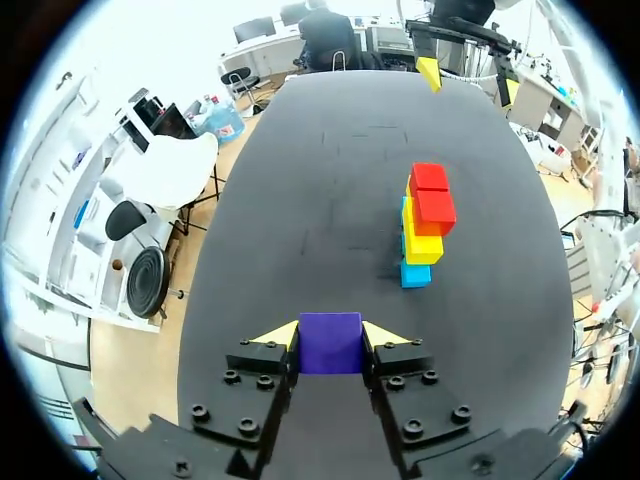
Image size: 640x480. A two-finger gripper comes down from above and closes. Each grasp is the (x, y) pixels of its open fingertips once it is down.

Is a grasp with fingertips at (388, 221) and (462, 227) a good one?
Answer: Yes

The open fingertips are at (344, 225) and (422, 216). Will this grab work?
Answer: No

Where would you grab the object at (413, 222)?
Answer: [[387, 205], [459, 210]]

